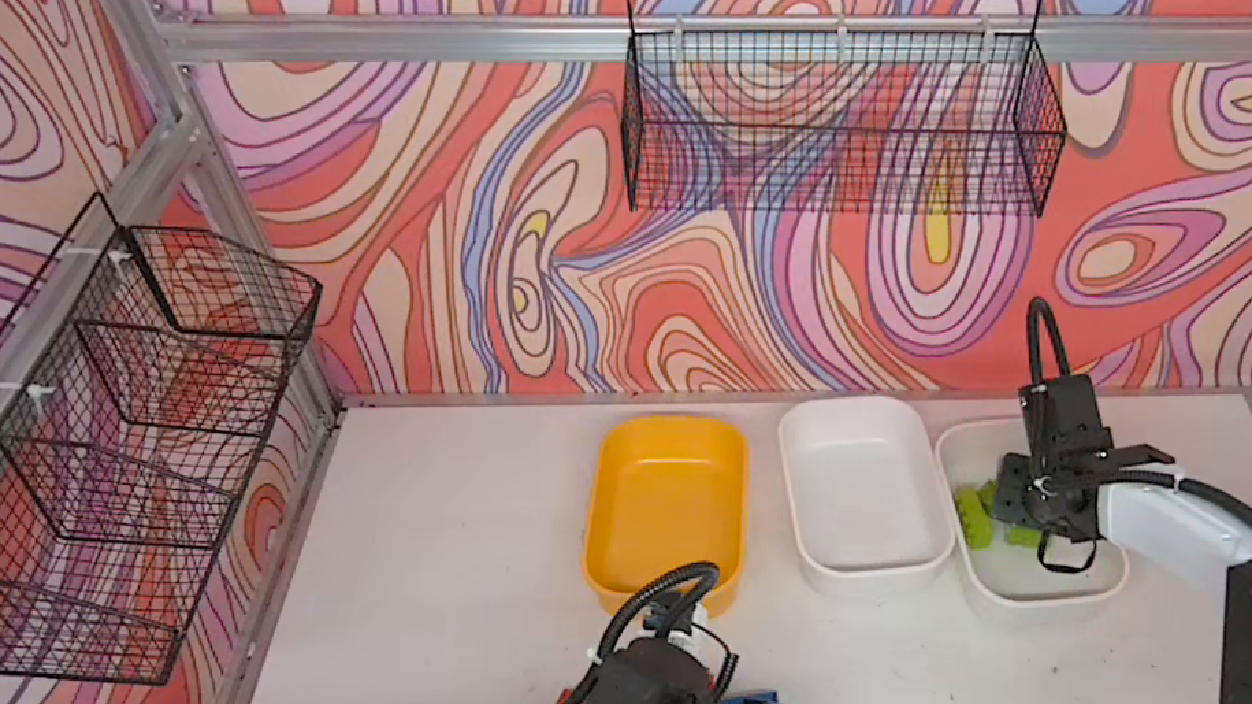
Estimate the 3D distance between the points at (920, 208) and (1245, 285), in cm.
40.5
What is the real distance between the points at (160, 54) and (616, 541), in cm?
62.4
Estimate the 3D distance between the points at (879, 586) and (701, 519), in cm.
21.4
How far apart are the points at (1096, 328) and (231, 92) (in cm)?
97.0
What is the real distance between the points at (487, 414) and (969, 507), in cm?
60.6
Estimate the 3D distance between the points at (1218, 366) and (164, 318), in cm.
117.9
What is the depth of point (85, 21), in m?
0.851
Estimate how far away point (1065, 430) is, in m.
0.839
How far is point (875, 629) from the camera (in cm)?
104.6
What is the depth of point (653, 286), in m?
1.169
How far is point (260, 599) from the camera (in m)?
1.111
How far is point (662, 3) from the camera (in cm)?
93.3
